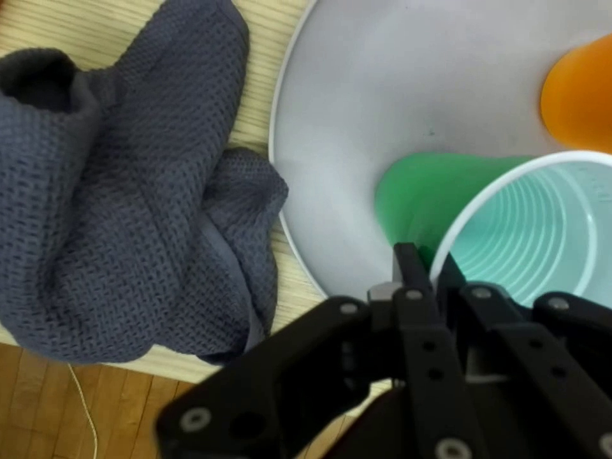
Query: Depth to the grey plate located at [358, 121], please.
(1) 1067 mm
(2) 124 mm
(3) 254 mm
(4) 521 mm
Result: (3) 254 mm
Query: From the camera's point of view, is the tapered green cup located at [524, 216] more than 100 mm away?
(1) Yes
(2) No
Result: (1) Yes
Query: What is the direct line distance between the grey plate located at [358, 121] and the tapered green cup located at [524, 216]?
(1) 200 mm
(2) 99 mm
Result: (2) 99 mm
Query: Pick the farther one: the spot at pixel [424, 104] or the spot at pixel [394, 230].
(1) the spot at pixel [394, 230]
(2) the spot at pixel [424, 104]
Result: (2) the spot at pixel [424, 104]
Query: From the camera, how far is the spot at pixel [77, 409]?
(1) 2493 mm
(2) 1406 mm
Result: (2) 1406 mm
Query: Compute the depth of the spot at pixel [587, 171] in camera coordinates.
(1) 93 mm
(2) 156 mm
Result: (2) 156 mm
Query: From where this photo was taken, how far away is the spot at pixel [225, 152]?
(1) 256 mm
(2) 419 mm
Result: (1) 256 mm
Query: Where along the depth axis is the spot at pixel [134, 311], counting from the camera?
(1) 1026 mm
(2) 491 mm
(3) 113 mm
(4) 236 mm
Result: (4) 236 mm
